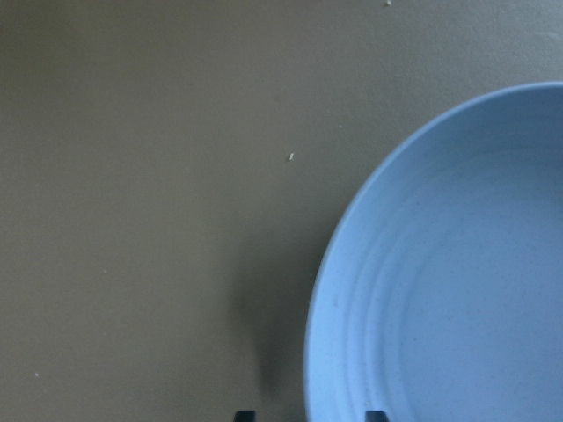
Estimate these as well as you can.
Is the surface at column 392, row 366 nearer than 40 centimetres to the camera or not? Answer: Yes
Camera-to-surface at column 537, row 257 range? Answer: 19 centimetres
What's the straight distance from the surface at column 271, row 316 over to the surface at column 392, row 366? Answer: 6 centimetres
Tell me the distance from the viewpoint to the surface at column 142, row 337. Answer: 17 centimetres
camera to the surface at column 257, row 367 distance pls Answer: 17 centimetres
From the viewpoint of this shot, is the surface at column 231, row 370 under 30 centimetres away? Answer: Yes
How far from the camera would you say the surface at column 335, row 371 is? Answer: 17 centimetres
